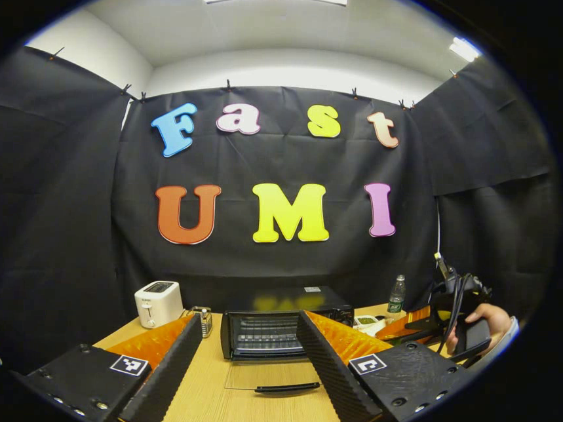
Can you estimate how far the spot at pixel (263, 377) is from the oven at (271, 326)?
0.226 metres
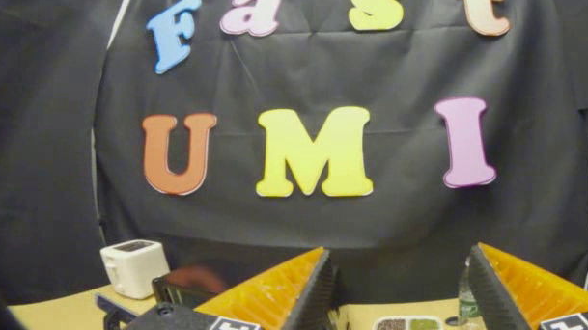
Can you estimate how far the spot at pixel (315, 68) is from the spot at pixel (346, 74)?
0.108 metres
